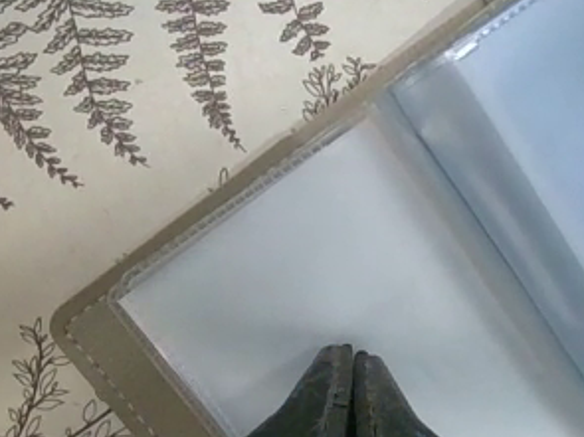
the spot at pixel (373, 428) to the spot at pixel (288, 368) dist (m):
0.055
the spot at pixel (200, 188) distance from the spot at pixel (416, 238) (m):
0.043
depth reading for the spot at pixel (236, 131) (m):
0.149
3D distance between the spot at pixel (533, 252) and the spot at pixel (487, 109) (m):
0.029
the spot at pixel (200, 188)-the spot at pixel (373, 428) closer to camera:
spot at pixel (373, 428)
